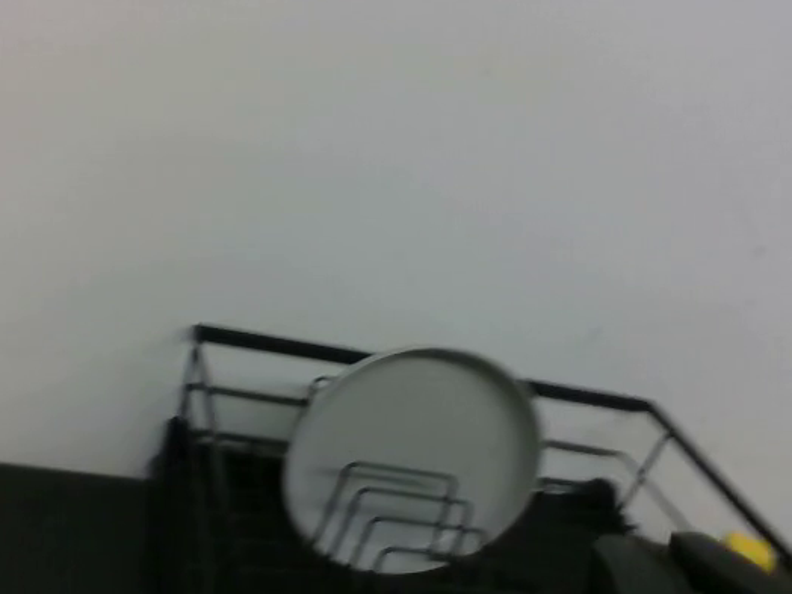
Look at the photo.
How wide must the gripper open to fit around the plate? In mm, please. 186
